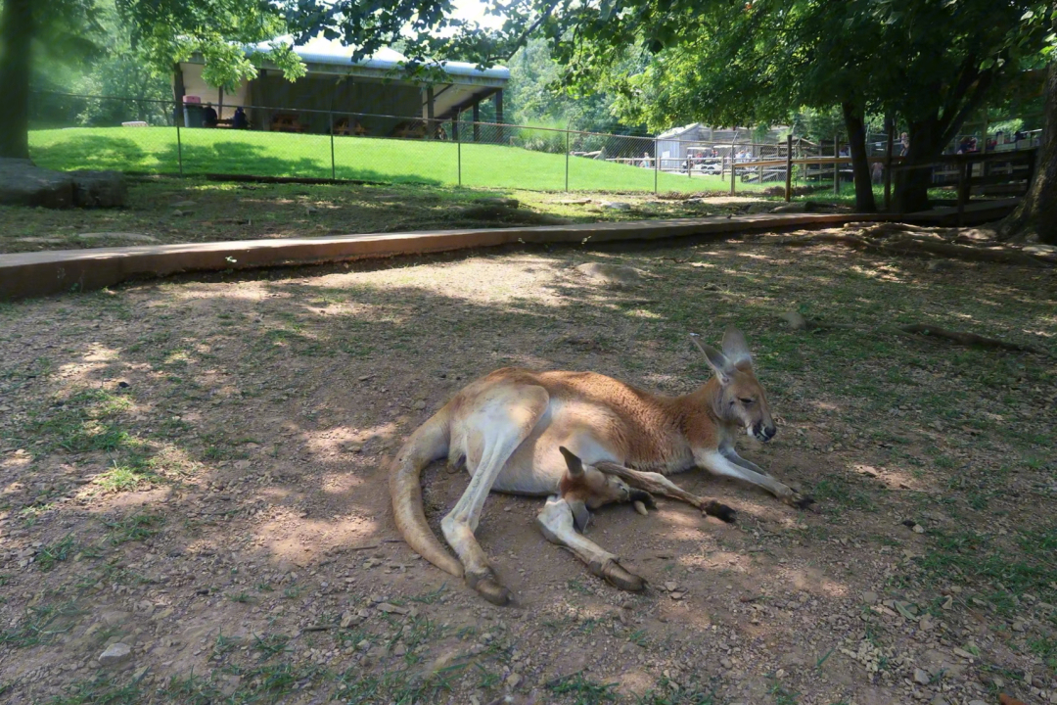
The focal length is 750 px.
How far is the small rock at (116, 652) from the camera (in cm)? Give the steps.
Endpoints: (98, 659), (131, 649)
True span ≈ 11.3 cm
Span in the image = √((131 − 98)² + (659 − 649)²) = 34 px
Distance = focal length × true span / span in the image = 750 × 11.3 / 34 = 249.3 cm
